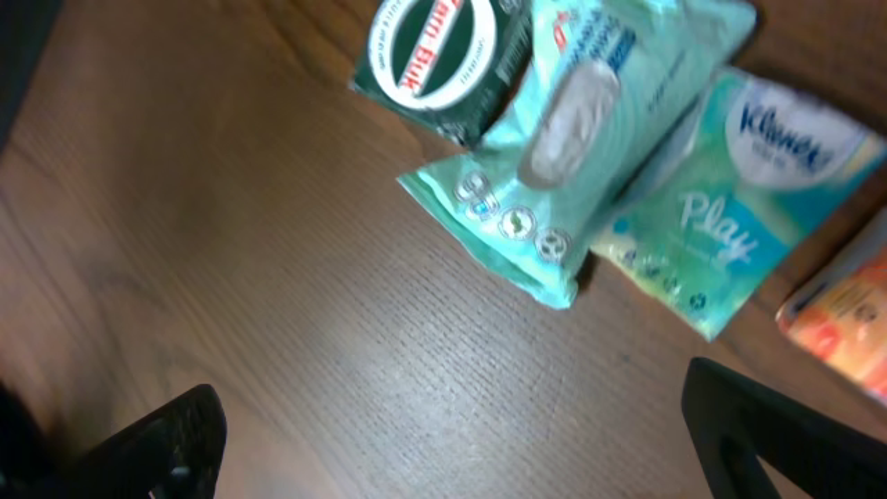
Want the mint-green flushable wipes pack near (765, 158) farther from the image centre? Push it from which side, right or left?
left
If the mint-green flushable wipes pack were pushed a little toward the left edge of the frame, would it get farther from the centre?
no
